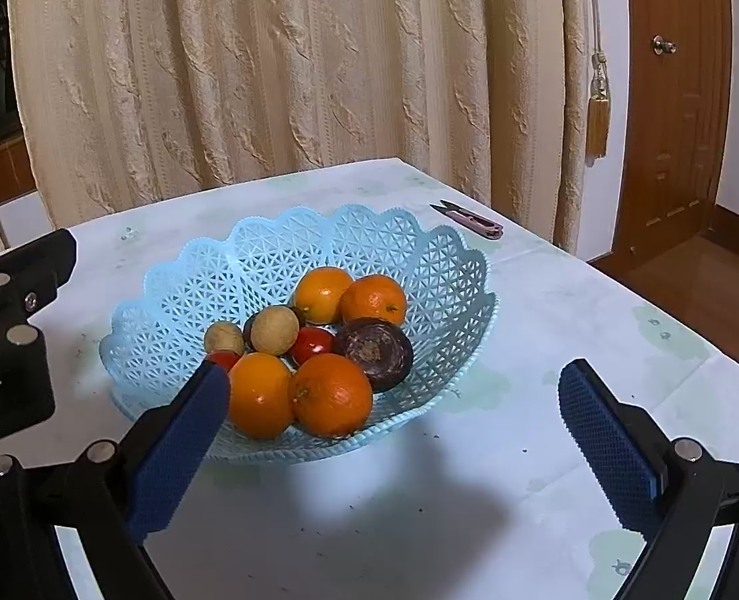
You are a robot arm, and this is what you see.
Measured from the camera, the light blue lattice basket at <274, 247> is thirty centimetres away.
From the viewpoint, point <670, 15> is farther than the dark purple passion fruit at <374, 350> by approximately seventy-one centimetres.
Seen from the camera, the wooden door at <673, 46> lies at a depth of ninety-three centimetres.
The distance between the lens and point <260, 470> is eighteen centimetres.
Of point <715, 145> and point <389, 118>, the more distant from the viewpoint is point <715, 145>.
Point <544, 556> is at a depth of thirteen centimetres.
